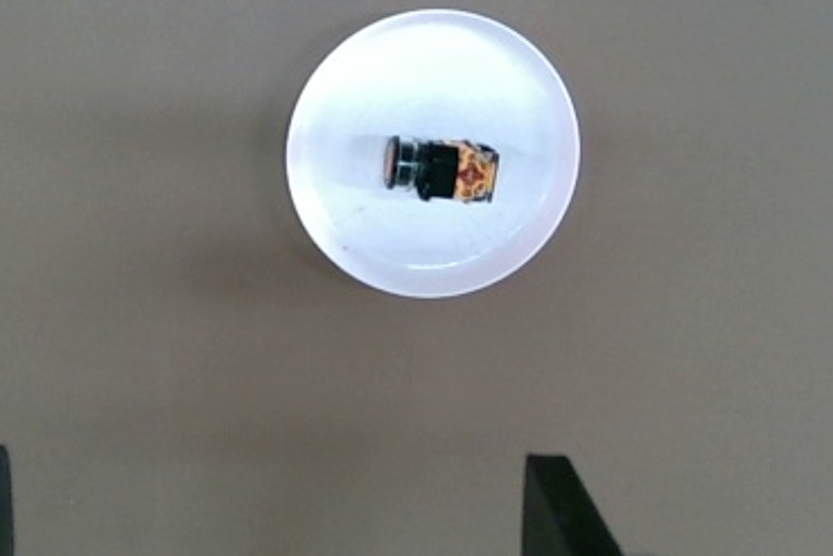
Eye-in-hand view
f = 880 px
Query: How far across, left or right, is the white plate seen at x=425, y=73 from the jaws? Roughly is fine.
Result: Right: 7 cm.
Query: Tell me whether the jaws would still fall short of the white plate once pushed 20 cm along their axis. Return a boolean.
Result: True
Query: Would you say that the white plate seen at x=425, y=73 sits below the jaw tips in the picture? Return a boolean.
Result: False.
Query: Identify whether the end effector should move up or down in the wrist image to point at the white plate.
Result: Up.
